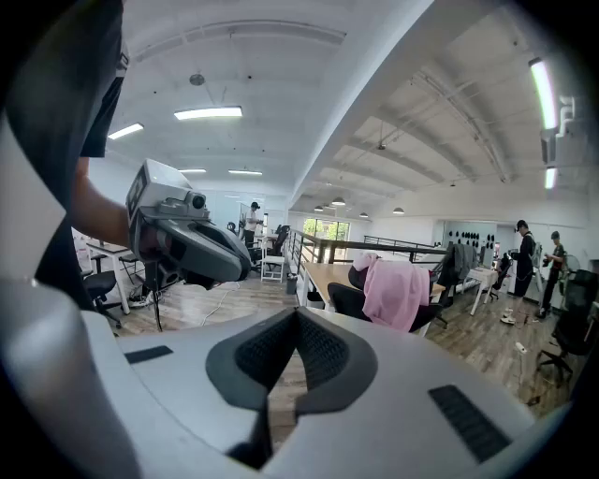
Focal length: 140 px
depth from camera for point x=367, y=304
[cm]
35.8 centimeters
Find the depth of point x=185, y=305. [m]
1.526 meters
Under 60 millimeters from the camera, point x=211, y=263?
nope
